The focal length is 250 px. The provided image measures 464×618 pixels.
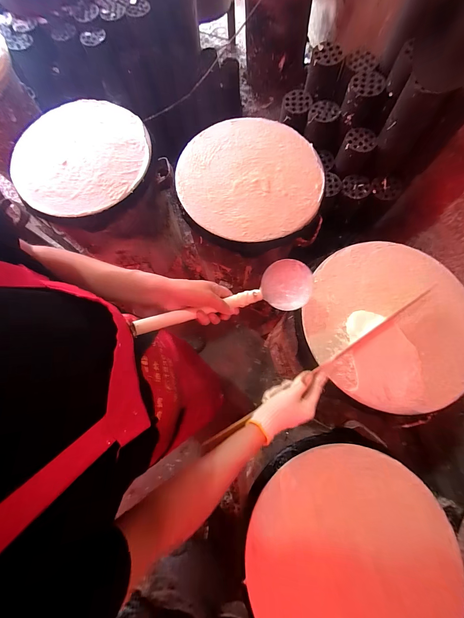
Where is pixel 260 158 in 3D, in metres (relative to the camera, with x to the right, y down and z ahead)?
(0.072, -0.393, 0.640)

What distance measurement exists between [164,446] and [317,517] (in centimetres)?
31.4

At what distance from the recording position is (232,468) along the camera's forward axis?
14.77 inches

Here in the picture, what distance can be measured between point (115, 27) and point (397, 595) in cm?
180.6

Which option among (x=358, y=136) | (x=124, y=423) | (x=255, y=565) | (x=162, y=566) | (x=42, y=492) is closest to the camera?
(x=42, y=492)

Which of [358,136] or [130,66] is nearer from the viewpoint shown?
[358,136]

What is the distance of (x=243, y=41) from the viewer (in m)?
1.711

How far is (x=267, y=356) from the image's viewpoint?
1.297 meters

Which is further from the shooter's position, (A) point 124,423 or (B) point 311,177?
(B) point 311,177

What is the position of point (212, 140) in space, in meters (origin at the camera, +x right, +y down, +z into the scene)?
(-0.054, -0.461, 0.665)

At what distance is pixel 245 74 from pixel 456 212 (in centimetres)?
158.5

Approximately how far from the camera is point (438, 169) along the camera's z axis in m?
0.953

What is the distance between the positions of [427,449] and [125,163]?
1653mm

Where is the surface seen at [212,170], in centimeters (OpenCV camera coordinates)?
(-5.3, -36.3, 63.9)

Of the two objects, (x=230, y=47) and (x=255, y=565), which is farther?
(x=230, y=47)

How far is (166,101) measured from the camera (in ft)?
3.479

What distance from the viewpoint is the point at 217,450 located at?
0.400 metres

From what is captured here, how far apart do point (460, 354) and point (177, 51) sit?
1.487 meters

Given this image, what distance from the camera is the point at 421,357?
532 millimetres

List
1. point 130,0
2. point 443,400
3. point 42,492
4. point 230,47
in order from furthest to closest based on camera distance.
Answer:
point 230,47 → point 130,0 → point 443,400 → point 42,492

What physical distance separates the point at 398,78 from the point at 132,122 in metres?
0.755

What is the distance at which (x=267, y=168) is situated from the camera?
0.629 m

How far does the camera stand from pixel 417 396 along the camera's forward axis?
1.676 ft
